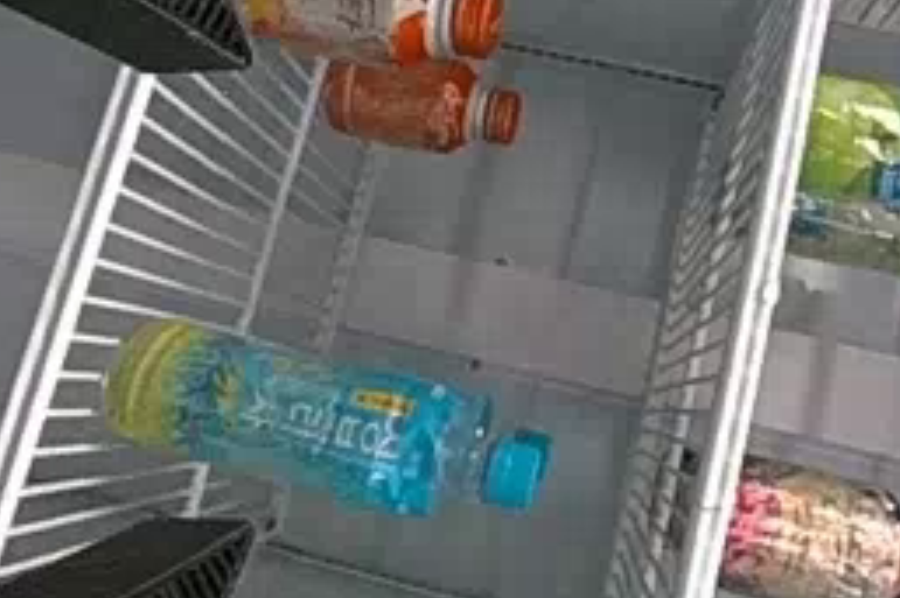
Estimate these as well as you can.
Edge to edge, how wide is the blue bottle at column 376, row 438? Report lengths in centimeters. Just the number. 5.4
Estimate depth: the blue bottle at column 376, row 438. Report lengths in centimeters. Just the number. 34.0
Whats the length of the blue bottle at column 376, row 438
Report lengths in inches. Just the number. 8.1
